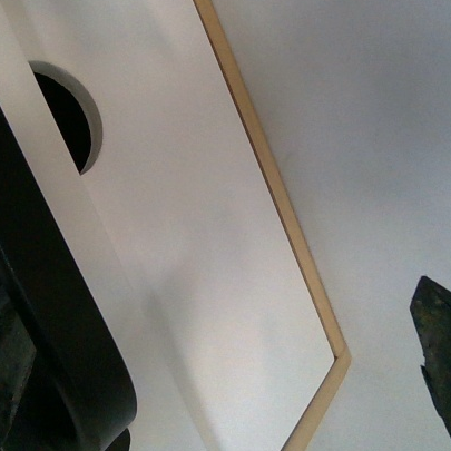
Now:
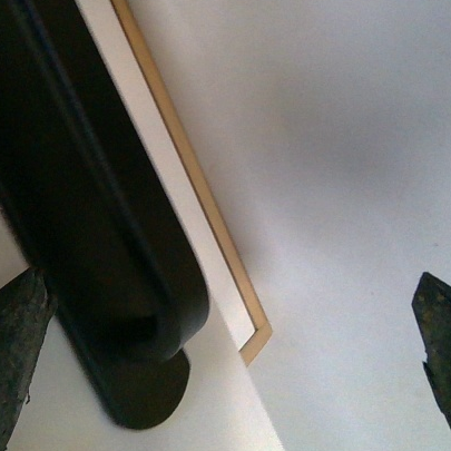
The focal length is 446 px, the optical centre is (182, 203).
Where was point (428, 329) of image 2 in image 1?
on the gripper
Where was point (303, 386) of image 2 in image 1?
[385, 424]
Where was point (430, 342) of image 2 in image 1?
on the gripper
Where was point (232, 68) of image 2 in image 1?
[330, 23]
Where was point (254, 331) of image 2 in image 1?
[333, 359]
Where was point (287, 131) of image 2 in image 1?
[405, 109]
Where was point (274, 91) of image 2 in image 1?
[392, 54]
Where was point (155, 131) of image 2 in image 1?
[220, 107]
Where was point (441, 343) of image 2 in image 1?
on the gripper
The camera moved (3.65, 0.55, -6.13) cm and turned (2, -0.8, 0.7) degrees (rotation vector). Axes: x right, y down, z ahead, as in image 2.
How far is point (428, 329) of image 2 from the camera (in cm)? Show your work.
Match in image 1: it moves with the camera, so can't triangulate
Depth: about 9.5 cm
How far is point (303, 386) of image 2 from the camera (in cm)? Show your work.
Match in image 1: (385, 424)
Lens distortion: small
Corrected for the turn = (385, 424) rotated by (-2, 0.8, -0.7) degrees = (399, 443)
Shift in x = 399 - 303 = 96 px
Pixels from centre = 399 - 182 = 217 px
Depth = (focal length * move right - pixels from centre * move ahead) / shift = (446 * 3.65 - 217 * (-6.13)) / 96 = (1627.9 - (-1330.21)) / 96 = 2958.11 / 96 = 30.8 cm
